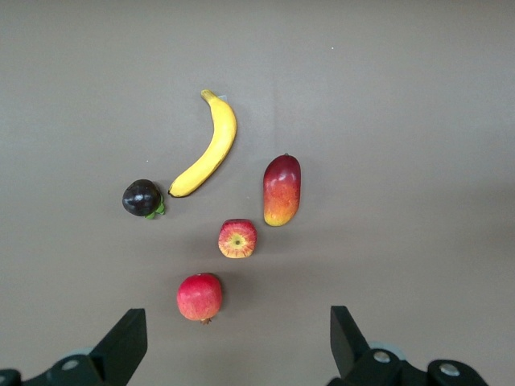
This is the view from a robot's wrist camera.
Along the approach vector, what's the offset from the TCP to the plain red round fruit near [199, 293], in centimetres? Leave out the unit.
33.9
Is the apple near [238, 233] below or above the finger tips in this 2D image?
above
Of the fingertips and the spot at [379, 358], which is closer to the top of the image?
the fingertips
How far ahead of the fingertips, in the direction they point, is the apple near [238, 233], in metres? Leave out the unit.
0.341
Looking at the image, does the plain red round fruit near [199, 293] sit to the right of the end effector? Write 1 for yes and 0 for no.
0
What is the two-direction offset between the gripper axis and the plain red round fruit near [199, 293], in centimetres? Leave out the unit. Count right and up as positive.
(-9.1, -12.9)
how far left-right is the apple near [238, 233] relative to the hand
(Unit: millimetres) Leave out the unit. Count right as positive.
-25
